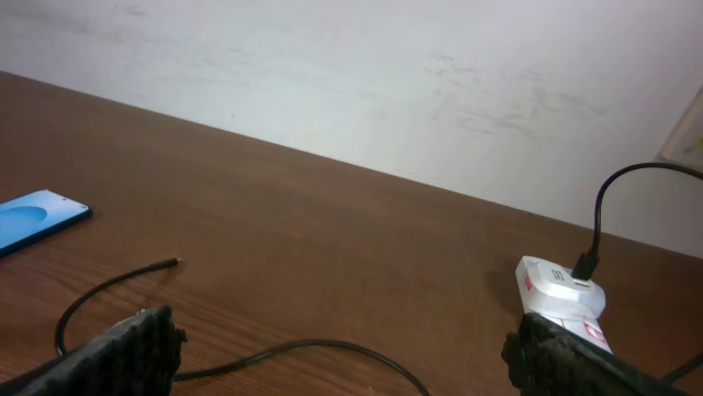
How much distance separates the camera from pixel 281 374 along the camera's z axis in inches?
10.48

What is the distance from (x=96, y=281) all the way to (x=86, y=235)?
7.2cm

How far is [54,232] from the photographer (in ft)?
1.161

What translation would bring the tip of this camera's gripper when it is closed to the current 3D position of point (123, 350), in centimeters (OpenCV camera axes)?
(-4.6, -0.3, -2.2)

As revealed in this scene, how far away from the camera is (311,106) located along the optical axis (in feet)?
2.021

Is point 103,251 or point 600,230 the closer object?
point 103,251

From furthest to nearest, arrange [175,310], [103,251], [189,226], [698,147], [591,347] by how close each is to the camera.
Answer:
1. [698,147]
2. [189,226]
3. [103,251]
4. [175,310]
5. [591,347]

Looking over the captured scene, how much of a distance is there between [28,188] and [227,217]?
229 millimetres

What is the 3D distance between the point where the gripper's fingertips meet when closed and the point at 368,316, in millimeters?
251

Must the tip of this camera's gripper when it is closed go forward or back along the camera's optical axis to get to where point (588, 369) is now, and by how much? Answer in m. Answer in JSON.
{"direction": "back", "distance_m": 0.028}

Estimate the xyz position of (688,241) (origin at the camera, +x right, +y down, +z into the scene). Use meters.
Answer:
(0.539, 0.071, 0.561)

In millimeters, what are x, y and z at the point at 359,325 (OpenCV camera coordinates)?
(10, 116, 321)

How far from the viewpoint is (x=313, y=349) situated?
0.953ft

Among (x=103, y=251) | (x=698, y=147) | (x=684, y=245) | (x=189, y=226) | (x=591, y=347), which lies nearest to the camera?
(x=591, y=347)

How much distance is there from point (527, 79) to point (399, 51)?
19.4cm

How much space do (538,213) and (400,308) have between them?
38.0cm

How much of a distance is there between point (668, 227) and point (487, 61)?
0.392 m

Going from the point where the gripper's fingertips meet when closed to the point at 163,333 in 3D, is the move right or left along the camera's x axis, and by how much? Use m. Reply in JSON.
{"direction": "left", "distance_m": 0.046}

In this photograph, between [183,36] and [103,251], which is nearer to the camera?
[103,251]

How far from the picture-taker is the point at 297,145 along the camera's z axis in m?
0.655

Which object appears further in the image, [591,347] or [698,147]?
[698,147]

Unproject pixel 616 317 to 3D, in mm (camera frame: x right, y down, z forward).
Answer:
(302, 136, 397)

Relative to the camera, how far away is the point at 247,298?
32.5cm

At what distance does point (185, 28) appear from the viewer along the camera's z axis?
1.997ft

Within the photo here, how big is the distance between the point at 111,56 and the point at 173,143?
0.250 metres

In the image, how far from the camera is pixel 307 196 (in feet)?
1.682

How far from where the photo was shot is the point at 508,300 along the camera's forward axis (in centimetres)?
38.9
